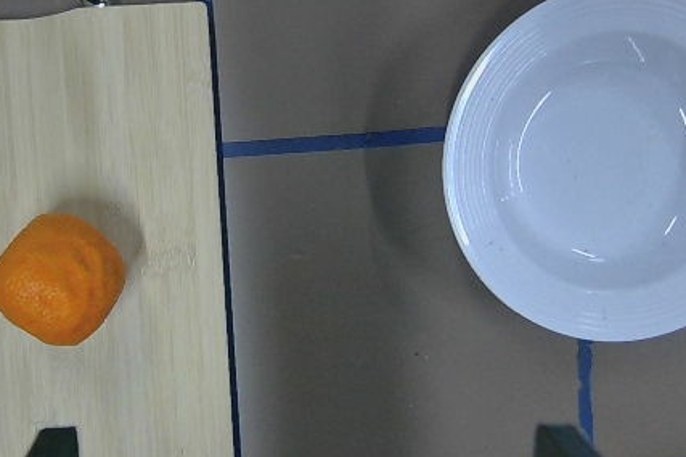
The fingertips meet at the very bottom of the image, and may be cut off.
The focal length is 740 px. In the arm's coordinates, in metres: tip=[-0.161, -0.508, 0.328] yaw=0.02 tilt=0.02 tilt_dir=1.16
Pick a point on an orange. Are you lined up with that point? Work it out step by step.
Orange: pixel (57, 279)
Going straight down, the gripper lands at: (257, 222)
Error right in the image ≈ -0.117 m
Error up in the image ≈ -0.023 m
Image right, in the arm's axes = (cos(yaw), sin(yaw)) = (cos(0.02), sin(0.02)) = (1.000, 0.020)
Image up, in the arm's axes = (-sin(yaw), cos(yaw)) = (-0.020, 1.000)
Move = error right × image right + error up × image up = -0.117 × (1.000, 0.020) + (-0.023) × (-0.020, 1.000) = (-0.117, -0.025) m
New position = tip + move = (-0.161, -0.508) + (-0.117, -0.025) = (-0.278, -0.533) m
Length of the move = √((-0.117)² + (-0.025)²) = 0.120 m
Lined up (within 0.02 m)? 0.120 ≥ 0.02, so no
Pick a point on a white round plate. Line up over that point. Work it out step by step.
White round plate: pixel (600, 190)
Going straight down, the gripper lands at: (257, 222)
Error right in the image ≈ 0.225 m
Error up in the image ≈ 0.017 m
Image right, in the arm's axes = (cos(yaw), sin(yaw)) = (cos(0.02), sin(0.02)) = (1.000, 0.020)
Image up, in the arm's axes = (-sin(yaw), cos(yaw)) = (-0.020, 1.000)
Move = error right × image right + error up × image up = 0.225 × (1.000, 0.020) + 0.017 × (-0.020, 1.000) = (0.225, 0.022) m
New position = tip + move = (-0.161, -0.508) + (0.225, 0.022) = (0.064, -0.486) m
Length of the move = √(0.225² + 0.022²) = 0.226 m
Already lined up (within 0.02 m)? 0.226 ≥ 0.02, so no
